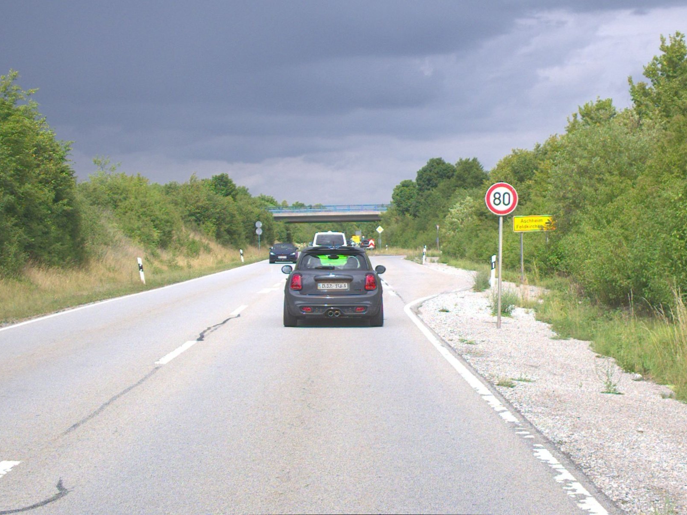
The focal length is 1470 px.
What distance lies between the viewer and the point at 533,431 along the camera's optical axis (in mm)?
11625

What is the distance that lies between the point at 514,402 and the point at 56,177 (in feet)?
135

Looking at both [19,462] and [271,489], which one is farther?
[19,462]

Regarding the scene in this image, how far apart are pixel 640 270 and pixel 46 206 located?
28.5m

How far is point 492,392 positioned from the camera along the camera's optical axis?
1462 centimetres

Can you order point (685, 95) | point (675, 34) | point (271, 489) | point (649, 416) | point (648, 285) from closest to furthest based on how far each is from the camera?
point (271, 489) < point (649, 416) < point (648, 285) < point (685, 95) < point (675, 34)

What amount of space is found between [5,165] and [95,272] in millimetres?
10127

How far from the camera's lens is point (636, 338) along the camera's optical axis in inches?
902

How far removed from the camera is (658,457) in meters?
10.7

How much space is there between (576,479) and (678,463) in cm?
147

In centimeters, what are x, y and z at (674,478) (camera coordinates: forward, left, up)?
(988, -222, -148)

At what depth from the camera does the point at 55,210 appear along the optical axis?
51466 mm

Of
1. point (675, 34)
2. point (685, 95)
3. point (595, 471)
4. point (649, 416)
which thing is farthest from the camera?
point (675, 34)

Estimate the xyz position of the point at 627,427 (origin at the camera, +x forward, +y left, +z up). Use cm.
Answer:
(1252, -242, -144)

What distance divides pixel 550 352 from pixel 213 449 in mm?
11280

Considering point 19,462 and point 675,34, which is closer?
point 19,462

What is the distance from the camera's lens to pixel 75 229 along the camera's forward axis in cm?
5405

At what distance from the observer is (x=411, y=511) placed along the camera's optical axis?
27.3ft

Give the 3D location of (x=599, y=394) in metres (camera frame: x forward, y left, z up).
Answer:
(15.96, -2.78, -1.47)

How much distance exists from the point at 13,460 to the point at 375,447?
2.58 metres

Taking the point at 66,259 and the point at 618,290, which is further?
the point at 66,259

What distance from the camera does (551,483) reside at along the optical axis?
9.12 meters

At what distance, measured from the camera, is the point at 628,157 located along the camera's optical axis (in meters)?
43.6
